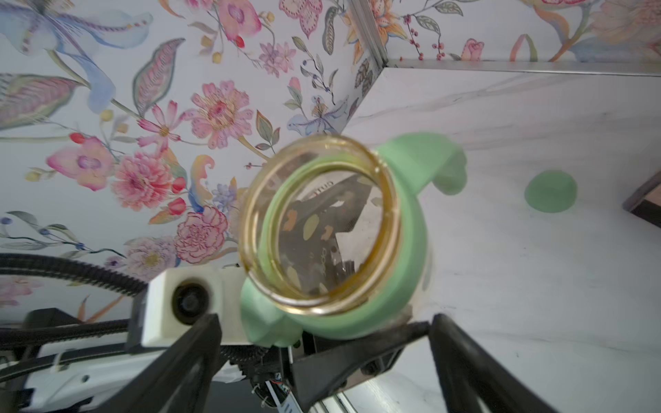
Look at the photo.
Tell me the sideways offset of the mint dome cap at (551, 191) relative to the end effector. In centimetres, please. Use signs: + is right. +35.3
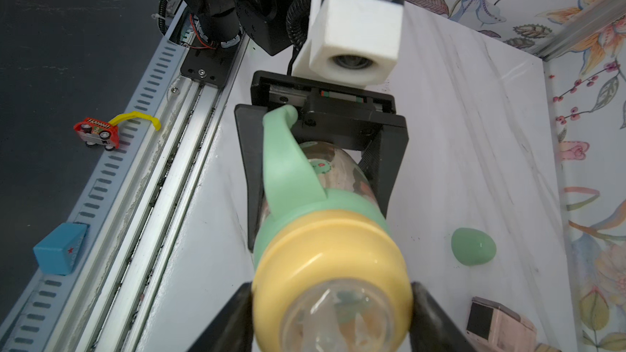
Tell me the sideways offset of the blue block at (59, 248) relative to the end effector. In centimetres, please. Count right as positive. -31.0
